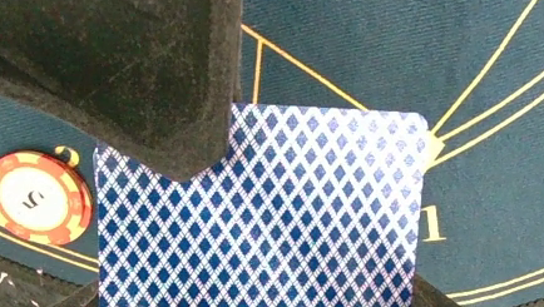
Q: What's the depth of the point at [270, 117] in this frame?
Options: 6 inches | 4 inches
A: 4 inches
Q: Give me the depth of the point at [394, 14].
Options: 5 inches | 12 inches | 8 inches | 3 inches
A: 8 inches
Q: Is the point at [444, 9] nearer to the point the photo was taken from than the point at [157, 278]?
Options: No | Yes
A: No
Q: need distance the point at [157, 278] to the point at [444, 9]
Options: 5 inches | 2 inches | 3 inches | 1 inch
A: 5 inches
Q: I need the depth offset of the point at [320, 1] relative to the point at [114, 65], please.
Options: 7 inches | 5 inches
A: 5 inches
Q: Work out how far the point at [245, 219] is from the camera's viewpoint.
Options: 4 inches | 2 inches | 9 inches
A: 4 inches
